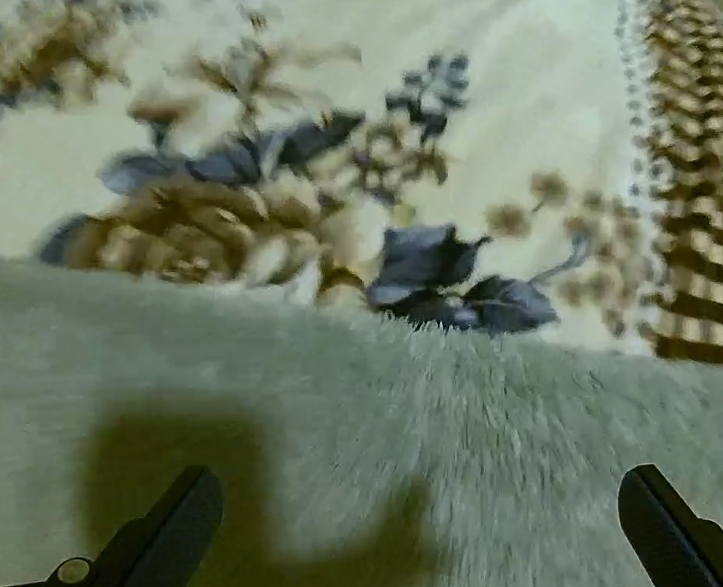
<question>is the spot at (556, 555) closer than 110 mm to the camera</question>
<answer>no</answer>
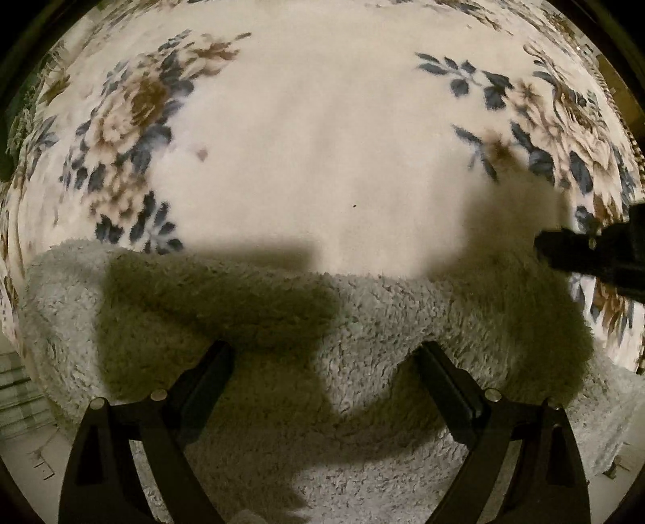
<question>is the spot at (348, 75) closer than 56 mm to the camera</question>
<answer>no</answer>
